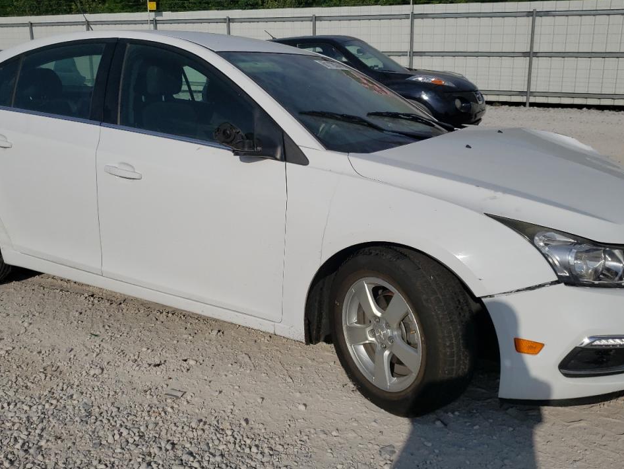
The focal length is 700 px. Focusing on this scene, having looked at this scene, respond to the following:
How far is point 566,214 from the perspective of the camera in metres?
2.89

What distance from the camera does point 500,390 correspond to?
9.89ft

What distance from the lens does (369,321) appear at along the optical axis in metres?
3.27

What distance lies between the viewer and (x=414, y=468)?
2906mm

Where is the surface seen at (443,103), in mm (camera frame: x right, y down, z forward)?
(2031, -2022, 10858)

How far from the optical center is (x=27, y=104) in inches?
169

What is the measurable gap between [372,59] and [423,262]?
30.0ft

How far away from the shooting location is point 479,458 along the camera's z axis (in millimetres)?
2982

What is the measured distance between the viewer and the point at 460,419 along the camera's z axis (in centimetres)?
329

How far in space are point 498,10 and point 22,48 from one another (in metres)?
15.1

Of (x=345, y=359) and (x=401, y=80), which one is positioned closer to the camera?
(x=345, y=359)

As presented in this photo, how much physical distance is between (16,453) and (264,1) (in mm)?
28289

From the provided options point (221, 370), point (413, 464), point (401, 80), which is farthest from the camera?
point (401, 80)

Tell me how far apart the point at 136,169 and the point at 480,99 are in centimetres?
886

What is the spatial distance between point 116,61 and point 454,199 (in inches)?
85.5

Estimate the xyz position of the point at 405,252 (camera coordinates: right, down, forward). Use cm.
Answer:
(41, 8, 307)

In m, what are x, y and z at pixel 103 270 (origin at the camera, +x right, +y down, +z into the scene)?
(-1.19, 0.21, 3.97)

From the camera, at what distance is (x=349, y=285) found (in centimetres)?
322

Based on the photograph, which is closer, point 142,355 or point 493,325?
point 493,325

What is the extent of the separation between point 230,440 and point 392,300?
95 centimetres

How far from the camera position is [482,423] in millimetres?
3260

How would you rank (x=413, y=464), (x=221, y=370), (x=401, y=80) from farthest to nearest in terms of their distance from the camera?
(x=401, y=80) > (x=221, y=370) > (x=413, y=464)

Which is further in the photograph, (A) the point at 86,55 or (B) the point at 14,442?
(A) the point at 86,55
